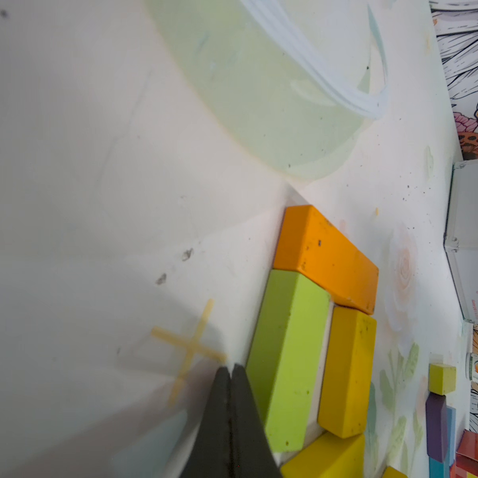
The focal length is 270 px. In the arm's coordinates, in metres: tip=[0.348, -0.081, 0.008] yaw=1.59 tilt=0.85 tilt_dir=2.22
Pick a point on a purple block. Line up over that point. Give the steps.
Purple block: pixel (437, 426)
Spot straight below the gripper: (225, 377)
Gap right in the picture ≈ 0.304 m
Gap up in the picture ≈ -0.157 m
Picture right, in the arm's axes = (cos(yaw), sin(yaw)) = (cos(1.59), sin(1.59)) = (-0.019, 1.000)
Picture up, in the arm's axes = (-sin(yaw), cos(yaw)) = (-1.000, -0.019)
Move = gap right × picture right + gap up × picture up = 0.304 × (-0.019, 1.000) + (-0.157) × (-1.000, -0.019) = (0.151, 0.307) m
New position = tip + move = (0.348, -0.081) + (0.151, 0.307) = (0.499, 0.226) m
Length of the move = √(0.151² + 0.307²) = 0.342 m
Lined up to begin with (within 0.02 m)? 0.342 ≥ 0.02, so no
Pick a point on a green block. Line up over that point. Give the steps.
Green block: pixel (286, 355)
Spot straight below the gripper: (225, 377)
Gap right in the picture ≈ 0.019 m
Gap up in the picture ≈ 0.006 m
Picture right, in the arm's axes = (cos(yaw), sin(yaw)) = (cos(1.59), sin(1.59)) = (-0.019, 1.000)
Picture up, in the arm's axes = (-sin(yaw), cos(yaw)) = (-1.000, -0.019)
Move = gap right × picture right + gap up × picture up = 0.019 × (-0.019, 1.000) + 0.006 × (-1.000, -0.019) = (-0.006, 0.019) m
New position = tip + move = (0.348, -0.081) + (-0.006, 0.019) = (0.342, -0.062) m
Length of the move = √((-0.006)² + 0.019²) = 0.01992 m
Lined up to begin with (within 0.02 m)? 0.01992 < 0.02, so yes
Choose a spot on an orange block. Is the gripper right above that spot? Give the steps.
Orange block: pixel (324, 257)
Spot straight below the gripper: (225, 377)
Gap right in the picture ≈ 0.049 m
Gap up in the picture ≈ 0.039 m
Picture right, in the arm's axes = (cos(yaw), sin(yaw)) = (cos(1.59), sin(1.59)) = (-0.019, 1.000)
Picture up, in the arm's axes = (-sin(yaw), cos(yaw)) = (-1.000, -0.019)
Move = gap right × picture right + gap up × picture up = 0.049 × (-0.019, 1.000) + 0.039 × (-1.000, -0.019) = (-0.040, 0.048) m
New position = tip + move = (0.348, -0.081) + (-0.040, 0.048) = (0.308, -0.033) m
Length of the move = √((-0.040)² + 0.048²) = 0.062 m
Lined up (within 0.02 m)? 0.062 ≥ 0.02, so no
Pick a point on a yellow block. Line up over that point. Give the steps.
Yellow block: pixel (347, 372)
Spot straight below the gripper: (225, 377)
Gap right in the picture ≈ 0.074 m
Gap up in the picture ≈ -0.019 m
Picture right, in the arm's axes = (cos(yaw), sin(yaw)) = (cos(1.59), sin(1.59)) = (-0.019, 1.000)
Picture up, in the arm's axes = (-sin(yaw), cos(yaw)) = (-1.000, -0.019)
Move = gap right × picture right + gap up × picture up = 0.074 × (-0.019, 1.000) + (-0.019) × (-1.000, -0.019) = (0.018, 0.074) m
New position = tip + move = (0.348, -0.081) + (0.018, 0.074) = (0.366, -0.007) m
Length of the move = √(0.018² + 0.074²) = 0.076 m
Lined up to begin with (within 0.02 m)? 0.076 ≥ 0.02, so no
